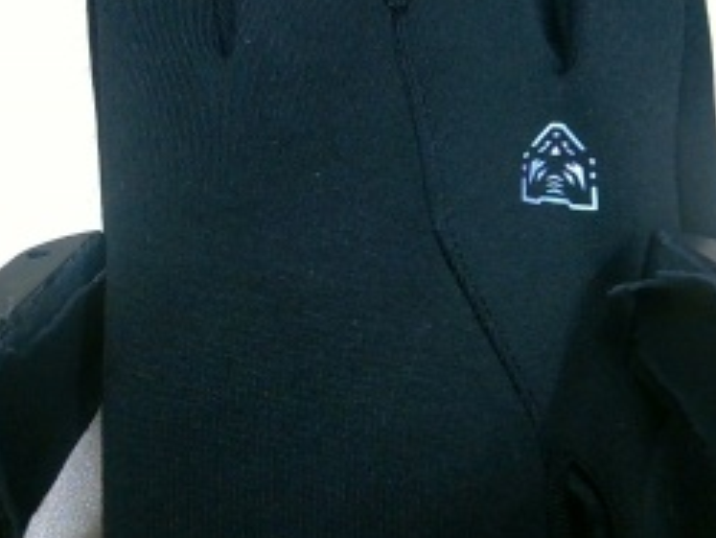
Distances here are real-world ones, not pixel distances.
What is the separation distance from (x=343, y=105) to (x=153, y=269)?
1.48 inches

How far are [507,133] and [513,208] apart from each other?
13 millimetres

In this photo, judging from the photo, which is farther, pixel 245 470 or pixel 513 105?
pixel 513 105

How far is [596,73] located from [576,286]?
3.8cm

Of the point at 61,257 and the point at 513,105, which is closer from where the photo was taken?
the point at 61,257

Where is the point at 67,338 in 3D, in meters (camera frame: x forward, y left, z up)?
(0.078, 0.037, -0.009)

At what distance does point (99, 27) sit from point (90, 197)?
0.028 metres

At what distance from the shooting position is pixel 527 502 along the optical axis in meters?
0.088

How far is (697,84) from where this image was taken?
0.376 ft

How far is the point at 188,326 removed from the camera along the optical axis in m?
0.086

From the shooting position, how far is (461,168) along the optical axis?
0.319ft

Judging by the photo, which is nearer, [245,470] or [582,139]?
[245,470]

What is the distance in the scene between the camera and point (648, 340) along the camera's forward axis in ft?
0.311

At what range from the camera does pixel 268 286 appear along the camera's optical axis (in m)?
0.089

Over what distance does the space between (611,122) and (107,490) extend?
96 mm

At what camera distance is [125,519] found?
8.0 centimetres

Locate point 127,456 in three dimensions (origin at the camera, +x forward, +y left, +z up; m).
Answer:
(0.081, 0.031, -0.025)

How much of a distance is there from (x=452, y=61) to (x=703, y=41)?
55 mm

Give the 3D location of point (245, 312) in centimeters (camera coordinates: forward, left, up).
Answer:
(8.7, 1.6, -0.6)

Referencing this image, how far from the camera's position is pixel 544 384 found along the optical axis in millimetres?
92

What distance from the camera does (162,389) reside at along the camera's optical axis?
8.3cm
